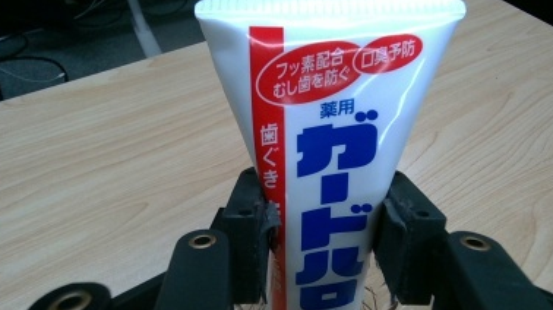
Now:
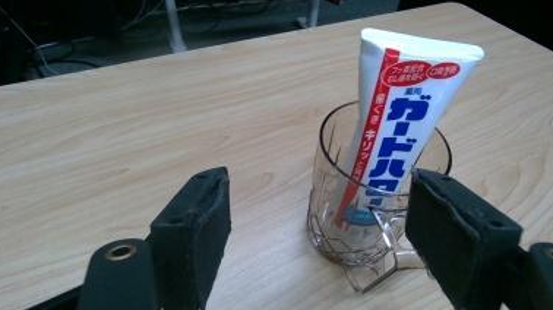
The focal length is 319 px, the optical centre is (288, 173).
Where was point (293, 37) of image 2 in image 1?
hidden
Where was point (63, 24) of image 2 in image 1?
[10, 14]
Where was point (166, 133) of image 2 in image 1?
[61, 207]
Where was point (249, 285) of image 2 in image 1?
out of view
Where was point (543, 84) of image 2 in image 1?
out of view
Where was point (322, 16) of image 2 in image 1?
out of view
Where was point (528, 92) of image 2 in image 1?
[540, 96]
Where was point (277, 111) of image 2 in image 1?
[215, 156]
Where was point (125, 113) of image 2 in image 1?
[7, 178]
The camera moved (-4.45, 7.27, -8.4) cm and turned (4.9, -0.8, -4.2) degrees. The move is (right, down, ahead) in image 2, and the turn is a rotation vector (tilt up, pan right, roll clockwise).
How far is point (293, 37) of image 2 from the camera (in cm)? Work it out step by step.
Same point in image 1: hidden, so can't triangulate
Depth by eye ≈ 46.1 cm
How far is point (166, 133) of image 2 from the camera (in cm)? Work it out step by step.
Same point in image 1: (61, 207)
Lens distortion: small
Corrected for the turn = (61, 207) rotated by (-4.9, 0.8, 4.2) degrees = (62, 218)
Parallax in x = 62 - 166 = -104 px
Pixels from centre = 62 - 288 = -226 px
Depth = (focal length * move right - pixels from centre * move ahead) / parallax = (319 * (-4.45) - (-226) * (-8.4)) / (-104) = (-1419.55 - 1898.4) / (-104) = -3317.95 / (-104) = 31.9 cm
